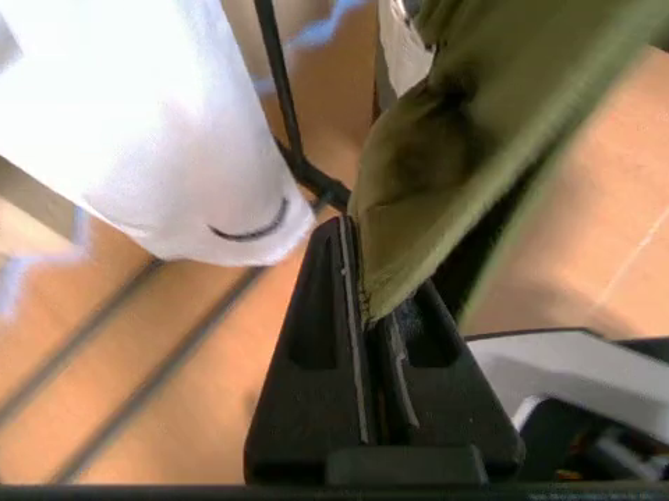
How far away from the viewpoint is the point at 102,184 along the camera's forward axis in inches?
15.55

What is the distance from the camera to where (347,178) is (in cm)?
86.8

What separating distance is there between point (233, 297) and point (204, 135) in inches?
18.48

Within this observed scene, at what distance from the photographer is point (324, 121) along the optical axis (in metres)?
0.925

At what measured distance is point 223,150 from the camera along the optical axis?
1.231ft

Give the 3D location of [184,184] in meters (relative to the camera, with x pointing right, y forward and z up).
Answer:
(-0.134, 0.402, 0.059)

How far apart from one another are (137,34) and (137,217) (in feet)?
0.757

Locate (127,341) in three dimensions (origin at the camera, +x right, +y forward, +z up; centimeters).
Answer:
(-35.2, 76.1, -15.5)

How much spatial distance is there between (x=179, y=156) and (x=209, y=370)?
469mm

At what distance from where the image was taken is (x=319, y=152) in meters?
0.896

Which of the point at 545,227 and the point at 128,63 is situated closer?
the point at 128,63

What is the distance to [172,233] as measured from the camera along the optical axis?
49.3 centimetres

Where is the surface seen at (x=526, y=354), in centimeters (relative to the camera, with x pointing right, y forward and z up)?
(20.5, 49.4, -11.1)

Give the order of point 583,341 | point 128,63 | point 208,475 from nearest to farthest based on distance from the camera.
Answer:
point 128,63 < point 583,341 < point 208,475

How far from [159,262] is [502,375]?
594 mm

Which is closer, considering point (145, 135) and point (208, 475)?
point (145, 135)

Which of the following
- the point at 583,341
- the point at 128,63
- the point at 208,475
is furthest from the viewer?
the point at 208,475

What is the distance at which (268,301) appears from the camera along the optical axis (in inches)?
30.79

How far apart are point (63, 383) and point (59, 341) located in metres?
0.075

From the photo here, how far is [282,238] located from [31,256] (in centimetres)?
56.0

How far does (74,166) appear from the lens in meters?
0.381

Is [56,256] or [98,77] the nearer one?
[98,77]

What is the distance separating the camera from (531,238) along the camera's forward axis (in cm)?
84.3
